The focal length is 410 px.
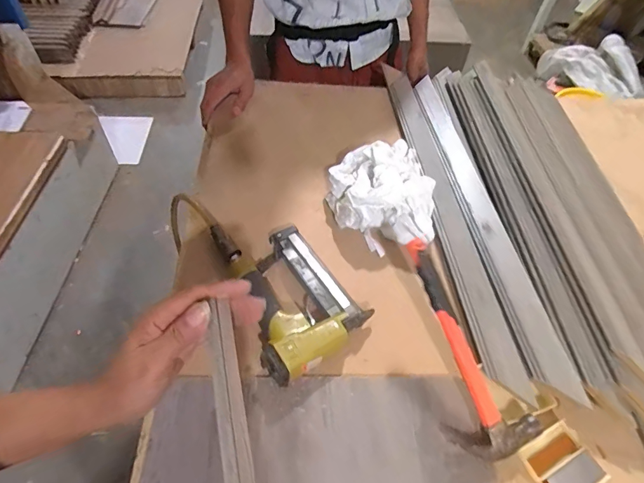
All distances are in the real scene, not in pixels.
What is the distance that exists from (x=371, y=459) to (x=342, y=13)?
789 millimetres

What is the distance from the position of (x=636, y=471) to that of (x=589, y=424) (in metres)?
0.06

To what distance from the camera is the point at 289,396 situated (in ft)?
1.54

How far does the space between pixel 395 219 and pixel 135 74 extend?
1.81 meters

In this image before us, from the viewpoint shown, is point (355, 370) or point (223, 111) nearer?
point (355, 370)

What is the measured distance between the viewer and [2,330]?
117.2cm

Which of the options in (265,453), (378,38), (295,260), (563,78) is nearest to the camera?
(265,453)

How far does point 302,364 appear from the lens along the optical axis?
1.533 feet

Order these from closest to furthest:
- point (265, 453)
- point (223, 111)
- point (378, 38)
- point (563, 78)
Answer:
point (265, 453) → point (223, 111) → point (378, 38) → point (563, 78)

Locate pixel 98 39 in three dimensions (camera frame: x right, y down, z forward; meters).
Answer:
(-1.039, -0.939, 1.901)

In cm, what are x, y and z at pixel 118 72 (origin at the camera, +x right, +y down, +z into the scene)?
(-94.0, -77.9, 189.1)

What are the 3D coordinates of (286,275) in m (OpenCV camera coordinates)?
(-0.051, 0.049, 0.588)

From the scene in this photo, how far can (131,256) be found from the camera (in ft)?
5.05

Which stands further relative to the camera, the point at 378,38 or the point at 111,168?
the point at 111,168

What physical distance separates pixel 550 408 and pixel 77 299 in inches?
56.52

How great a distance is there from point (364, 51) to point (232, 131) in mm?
403

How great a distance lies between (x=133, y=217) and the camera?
1.60 m

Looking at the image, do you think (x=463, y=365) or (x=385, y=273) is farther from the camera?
(x=385, y=273)

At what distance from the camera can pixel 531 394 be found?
18.77 inches

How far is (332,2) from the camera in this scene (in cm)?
80.7

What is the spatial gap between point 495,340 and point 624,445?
173mm

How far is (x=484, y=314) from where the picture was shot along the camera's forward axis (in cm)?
53.9

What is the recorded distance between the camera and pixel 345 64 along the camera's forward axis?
0.93 metres
